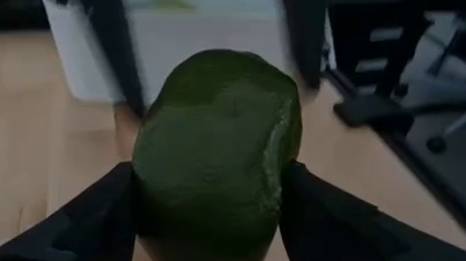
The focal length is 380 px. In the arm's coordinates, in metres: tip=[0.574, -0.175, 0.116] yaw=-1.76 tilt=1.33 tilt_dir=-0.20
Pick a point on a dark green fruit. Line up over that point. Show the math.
Dark green fruit: at (215, 166)
Where the gripper would land: (213, 183)
Error right in the image ≈ -0.002 m
Error up in the image ≈ -0.010 m (as if seen from straight overhead; perspective puts the point's pixel above the landing spot)
Image right, in the arm's axes = (cos(yaw), sin(yaw)) = (cos(-1.76), sin(-1.76)) = (-0.188, -0.982)
Image up, in the arm's axes = (-sin(yaw), cos(yaw)) = (0.982, -0.188)
Move = error right × image right + error up × image up = -0.002 × (-0.188, -0.982) + (-0.010) × (0.982, -0.188) = (-0.009, 0.004) m
Target = tip + move = (0.574, -0.175) + (-0.009, 0.004) = (0.565, -0.171) m
Length of the move = √((-0.009)² + 0.004²) = 0.010 m
Lined up already (within 0.02 m)? 0.010 < 0.02, so yes
